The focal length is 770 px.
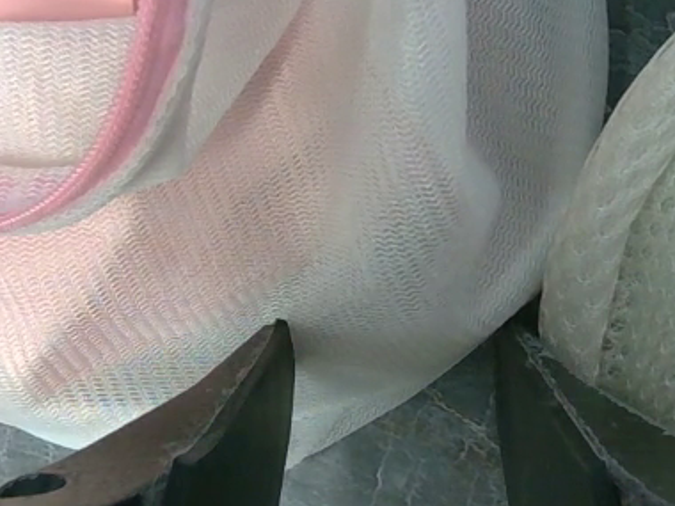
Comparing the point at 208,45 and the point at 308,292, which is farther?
the point at 308,292

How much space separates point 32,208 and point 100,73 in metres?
0.025

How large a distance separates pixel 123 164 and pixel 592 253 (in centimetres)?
7.9

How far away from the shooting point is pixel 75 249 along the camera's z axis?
137mm

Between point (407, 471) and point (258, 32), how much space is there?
92 mm

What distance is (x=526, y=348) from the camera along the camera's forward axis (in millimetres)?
122

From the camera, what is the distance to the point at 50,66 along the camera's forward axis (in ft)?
0.394

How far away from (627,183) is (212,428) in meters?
0.082

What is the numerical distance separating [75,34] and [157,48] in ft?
0.050

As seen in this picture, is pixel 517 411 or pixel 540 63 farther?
pixel 540 63

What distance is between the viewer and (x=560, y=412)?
0.316ft

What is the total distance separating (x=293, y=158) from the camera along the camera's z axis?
0.129 m

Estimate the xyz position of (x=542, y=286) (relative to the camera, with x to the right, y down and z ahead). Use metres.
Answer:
(0.039, 0.006, 0.142)

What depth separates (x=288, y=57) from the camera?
4.85 inches

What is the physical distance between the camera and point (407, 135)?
0.122 metres

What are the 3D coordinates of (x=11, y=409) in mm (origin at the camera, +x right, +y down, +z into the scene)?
(-62, 30, 154)

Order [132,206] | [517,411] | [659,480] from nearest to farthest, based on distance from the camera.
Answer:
[659,480] < [517,411] < [132,206]

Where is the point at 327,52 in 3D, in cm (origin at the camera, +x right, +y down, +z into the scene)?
(-0.1, -3.2, 12.2)

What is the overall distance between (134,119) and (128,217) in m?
0.023

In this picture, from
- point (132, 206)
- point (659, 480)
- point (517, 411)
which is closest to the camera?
point (659, 480)

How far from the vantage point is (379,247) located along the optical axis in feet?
0.428

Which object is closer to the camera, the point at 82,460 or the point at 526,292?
the point at 82,460

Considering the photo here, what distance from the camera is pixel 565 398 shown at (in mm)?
100
